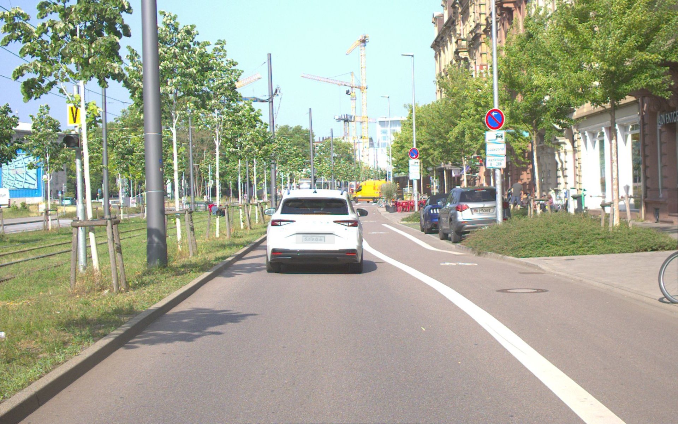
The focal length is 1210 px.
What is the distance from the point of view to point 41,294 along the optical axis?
1840 cm

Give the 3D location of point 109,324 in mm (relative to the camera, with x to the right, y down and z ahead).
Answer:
(-2459, 1249, 13080)

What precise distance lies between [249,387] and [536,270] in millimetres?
14980

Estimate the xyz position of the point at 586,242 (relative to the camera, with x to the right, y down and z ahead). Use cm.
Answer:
(549, 76, 2662)

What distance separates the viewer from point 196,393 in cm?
915

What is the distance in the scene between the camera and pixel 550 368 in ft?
34.0

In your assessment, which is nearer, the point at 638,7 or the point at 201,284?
the point at 201,284

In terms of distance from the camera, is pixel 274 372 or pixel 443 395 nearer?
pixel 443 395

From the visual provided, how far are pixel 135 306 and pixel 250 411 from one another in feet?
23.7

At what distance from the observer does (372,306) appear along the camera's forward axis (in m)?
16.0

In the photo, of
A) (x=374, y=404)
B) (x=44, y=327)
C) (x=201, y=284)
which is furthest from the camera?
(x=201, y=284)

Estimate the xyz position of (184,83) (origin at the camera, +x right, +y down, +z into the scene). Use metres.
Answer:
(-3.41, -2.76, 27.02)

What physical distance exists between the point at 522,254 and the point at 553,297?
9678mm

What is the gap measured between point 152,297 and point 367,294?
10.7ft

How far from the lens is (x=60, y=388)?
8.93m

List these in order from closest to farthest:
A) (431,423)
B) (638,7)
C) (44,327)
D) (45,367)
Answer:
(431,423) < (45,367) < (44,327) < (638,7)

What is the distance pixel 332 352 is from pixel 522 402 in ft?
9.88

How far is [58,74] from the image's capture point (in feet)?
57.5

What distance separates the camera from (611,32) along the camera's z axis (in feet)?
85.2

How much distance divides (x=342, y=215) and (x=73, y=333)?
9.61 metres

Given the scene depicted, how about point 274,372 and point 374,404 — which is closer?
point 374,404

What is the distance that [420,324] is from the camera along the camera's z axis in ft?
45.0

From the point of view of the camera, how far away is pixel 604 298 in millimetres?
16952
